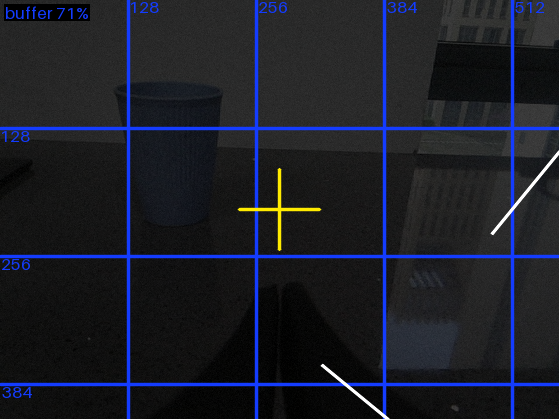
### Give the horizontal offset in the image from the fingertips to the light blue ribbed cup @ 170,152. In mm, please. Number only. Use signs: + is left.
+80

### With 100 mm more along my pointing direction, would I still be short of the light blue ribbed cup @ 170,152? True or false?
true

